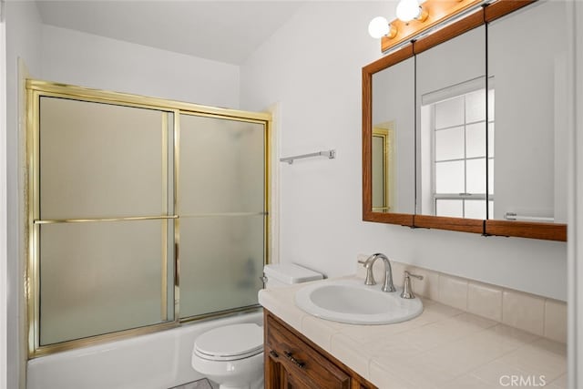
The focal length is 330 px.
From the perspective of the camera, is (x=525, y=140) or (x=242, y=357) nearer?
(x=525, y=140)

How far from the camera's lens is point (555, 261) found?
36.5 inches

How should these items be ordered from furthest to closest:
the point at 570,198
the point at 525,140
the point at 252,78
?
the point at 252,78
the point at 525,140
the point at 570,198

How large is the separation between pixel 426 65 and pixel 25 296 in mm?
2287

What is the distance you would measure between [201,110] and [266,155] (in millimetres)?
580

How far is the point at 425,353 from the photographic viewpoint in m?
0.82

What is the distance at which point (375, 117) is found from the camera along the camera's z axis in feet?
4.75

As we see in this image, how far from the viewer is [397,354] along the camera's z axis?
0.82 meters

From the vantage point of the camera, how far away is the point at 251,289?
8.25 feet

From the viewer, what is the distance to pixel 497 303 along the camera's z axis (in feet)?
3.43

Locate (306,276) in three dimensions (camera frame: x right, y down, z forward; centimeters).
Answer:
(8, 46, 184)

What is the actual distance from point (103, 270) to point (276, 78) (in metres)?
1.74

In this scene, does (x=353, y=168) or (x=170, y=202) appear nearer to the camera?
(x=353, y=168)

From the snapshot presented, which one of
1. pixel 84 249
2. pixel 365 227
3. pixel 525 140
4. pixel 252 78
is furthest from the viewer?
pixel 252 78

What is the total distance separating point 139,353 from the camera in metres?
2.01

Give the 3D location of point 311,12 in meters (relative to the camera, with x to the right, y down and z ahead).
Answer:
(0.13, -1.12, 2.00)

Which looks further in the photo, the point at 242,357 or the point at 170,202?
the point at 170,202

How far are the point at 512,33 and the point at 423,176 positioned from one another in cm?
52

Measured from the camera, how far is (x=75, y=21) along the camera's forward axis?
7.50 feet

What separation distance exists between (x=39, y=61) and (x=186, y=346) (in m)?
2.20

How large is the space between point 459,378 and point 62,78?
293 cm

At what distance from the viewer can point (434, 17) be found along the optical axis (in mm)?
1222

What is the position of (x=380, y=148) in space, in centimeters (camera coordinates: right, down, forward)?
(39, -20, 144)
